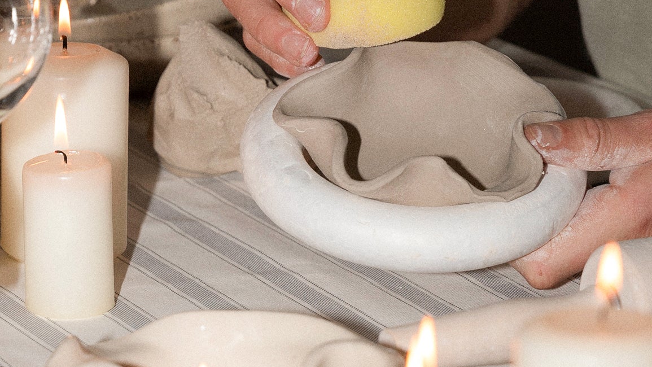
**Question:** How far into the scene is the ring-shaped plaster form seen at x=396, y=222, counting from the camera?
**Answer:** approx. 940 millimeters

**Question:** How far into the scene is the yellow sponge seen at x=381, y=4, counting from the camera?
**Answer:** approx. 1038 millimeters

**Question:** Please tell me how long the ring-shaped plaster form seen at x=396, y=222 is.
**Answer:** approx. 134 millimeters

